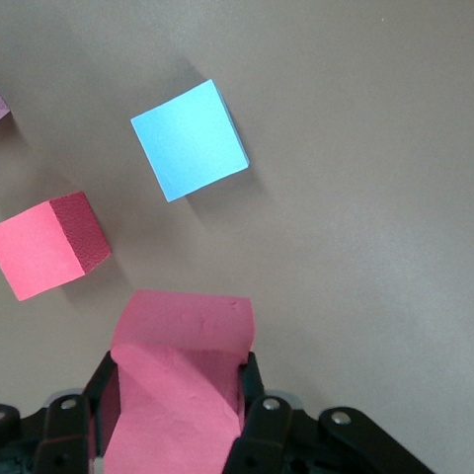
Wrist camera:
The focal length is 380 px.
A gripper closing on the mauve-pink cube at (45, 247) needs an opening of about 82 millimetres.
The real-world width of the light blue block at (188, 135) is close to 58 millimetres.
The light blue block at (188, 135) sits 247 millimetres from the camera.
